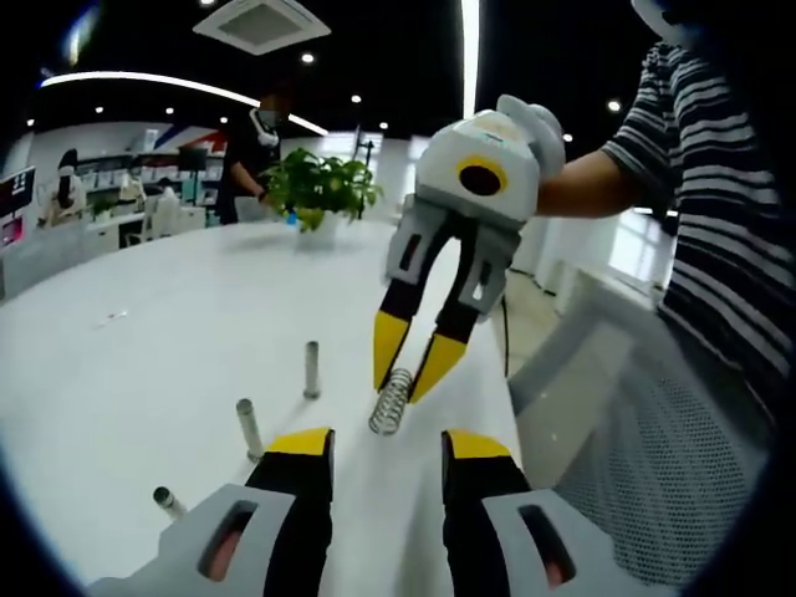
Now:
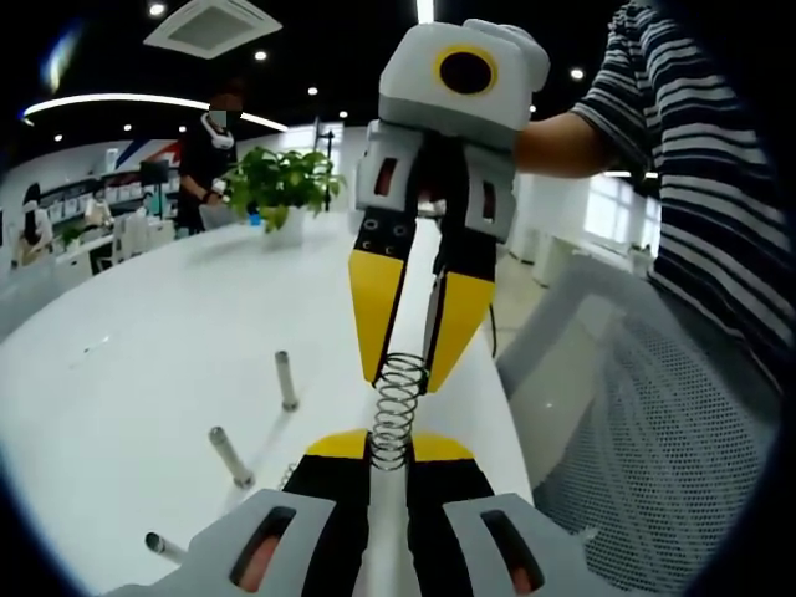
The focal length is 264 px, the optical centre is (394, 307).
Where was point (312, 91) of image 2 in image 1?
[356, 99]
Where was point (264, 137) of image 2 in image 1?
[305, 138]
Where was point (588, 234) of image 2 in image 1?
[612, 269]
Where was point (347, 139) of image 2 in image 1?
[385, 150]
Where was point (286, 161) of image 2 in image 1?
[327, 166]
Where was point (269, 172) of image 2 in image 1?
[310, 174]
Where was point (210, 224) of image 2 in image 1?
[245, 217]
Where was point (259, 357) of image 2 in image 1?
[287, 344]
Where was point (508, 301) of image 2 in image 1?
[523, 329]
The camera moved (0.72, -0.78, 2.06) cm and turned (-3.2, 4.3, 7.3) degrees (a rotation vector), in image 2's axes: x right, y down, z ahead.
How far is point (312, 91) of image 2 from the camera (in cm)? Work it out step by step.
In image 1: (356, 99)
Lens distortion: too large to triangulate
Depth by eye ≈ 312.5 cm
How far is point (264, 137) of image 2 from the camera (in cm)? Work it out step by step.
In image 1: (305, 138)
Lens distortion: too large to triangulate
Depth by eye ≈ 379.7 cm
